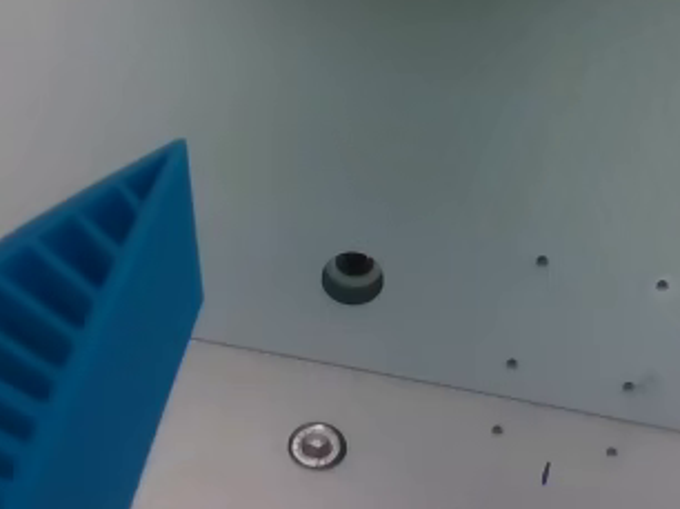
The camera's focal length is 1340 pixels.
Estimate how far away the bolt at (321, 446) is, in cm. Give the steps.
True span ≈ 1.8 cm
Edges: (287, 446), (345, 446)
Span in the image = 345 − 287 = 58 px
Depth = focal length × true span / span in the image = 1340 × 1.8 / 58 = 41.6 cm
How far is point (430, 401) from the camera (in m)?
0.41
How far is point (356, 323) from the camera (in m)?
0.40
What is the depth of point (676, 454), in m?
0.42
